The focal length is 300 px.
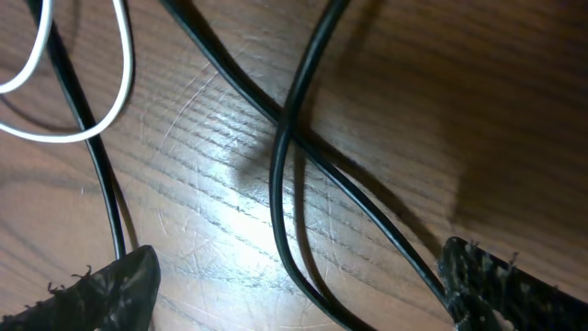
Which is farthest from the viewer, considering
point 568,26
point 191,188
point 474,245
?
point 191,188

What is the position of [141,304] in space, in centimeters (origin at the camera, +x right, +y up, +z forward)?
(-4.4, -4.1, 8.7)

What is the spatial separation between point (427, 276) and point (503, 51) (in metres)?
0.080

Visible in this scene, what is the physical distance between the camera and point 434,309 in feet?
0.403

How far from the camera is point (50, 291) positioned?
180 mm

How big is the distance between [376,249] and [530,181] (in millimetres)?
58

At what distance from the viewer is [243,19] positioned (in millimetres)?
100

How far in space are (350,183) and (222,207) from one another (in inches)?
2.21

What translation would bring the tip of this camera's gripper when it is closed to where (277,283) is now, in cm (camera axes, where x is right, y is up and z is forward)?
(-0.6, -2.0, 4.2)

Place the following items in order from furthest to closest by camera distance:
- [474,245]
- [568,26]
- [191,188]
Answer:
[191,188] > [474,245] > [568,26]

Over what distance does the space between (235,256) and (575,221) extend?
0.129 m

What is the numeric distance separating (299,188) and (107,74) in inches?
3.54

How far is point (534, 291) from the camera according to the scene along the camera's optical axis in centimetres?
6.7

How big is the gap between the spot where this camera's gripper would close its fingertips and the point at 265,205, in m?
0.035

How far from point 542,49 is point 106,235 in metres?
0.193

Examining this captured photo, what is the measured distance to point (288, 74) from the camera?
103 millimetres

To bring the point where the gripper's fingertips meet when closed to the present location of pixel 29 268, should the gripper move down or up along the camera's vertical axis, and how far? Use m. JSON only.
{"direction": "down", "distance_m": 0.028}

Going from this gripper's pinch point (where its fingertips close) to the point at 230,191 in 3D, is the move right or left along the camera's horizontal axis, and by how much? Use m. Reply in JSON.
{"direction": "left", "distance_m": 0.025}

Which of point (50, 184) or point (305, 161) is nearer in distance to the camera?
point (305, 161)

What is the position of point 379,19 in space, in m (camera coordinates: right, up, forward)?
(0.027, 0.044, 0.091)

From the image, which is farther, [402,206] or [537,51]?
[402,206]

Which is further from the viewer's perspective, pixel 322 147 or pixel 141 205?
pixel 141 205

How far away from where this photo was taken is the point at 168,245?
0.145m

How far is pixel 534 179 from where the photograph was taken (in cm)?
9.7

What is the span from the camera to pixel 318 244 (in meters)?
0.124

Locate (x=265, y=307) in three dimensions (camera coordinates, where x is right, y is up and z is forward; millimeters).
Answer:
(-13, -69, 144)

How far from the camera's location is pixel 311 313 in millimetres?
139
